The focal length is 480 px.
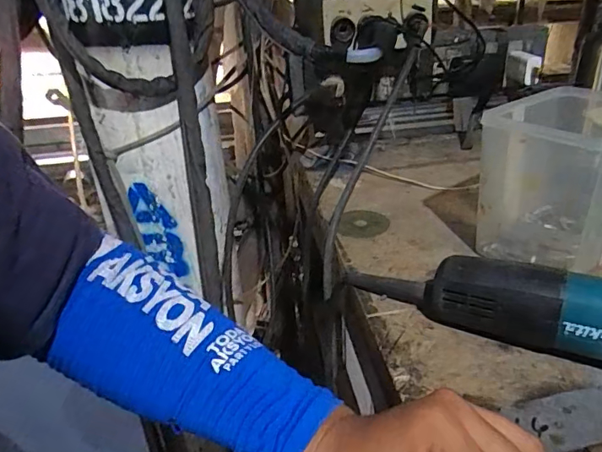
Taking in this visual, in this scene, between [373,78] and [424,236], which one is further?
[373,78]

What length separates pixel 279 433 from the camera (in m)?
0.295

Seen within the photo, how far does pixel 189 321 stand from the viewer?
1.111ft

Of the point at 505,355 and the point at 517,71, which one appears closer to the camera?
the point at 505,355

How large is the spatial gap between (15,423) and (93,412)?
12.6 cm

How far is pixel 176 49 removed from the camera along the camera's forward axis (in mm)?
672

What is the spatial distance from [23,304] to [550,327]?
0.361m

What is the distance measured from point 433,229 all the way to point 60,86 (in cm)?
58.6

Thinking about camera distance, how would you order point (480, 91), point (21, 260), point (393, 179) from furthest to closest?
point (480, 91) > point (393, 179) > point (21, 260)

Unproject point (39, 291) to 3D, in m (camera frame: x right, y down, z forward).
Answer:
(-0.158, 0.039, 0.305)

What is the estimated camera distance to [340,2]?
62.1 cm

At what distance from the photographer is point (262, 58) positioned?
2.609 feet

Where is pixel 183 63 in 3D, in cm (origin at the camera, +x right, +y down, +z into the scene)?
(-15.9, -22.3, 67.7)

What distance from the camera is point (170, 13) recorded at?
65.3 cm

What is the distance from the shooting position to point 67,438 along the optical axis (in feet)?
3.086

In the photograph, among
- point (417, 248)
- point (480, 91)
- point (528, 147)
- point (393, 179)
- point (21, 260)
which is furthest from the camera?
point (480, 91)

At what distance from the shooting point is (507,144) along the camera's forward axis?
0.437 m

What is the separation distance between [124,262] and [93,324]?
0.158ft

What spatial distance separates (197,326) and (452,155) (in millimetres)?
586

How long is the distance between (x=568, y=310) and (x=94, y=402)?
909mm

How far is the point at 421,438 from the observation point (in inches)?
9.25

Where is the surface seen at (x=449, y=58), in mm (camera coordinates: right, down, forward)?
(242, -271, 757)

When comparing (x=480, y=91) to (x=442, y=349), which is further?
(x=480, y=91)
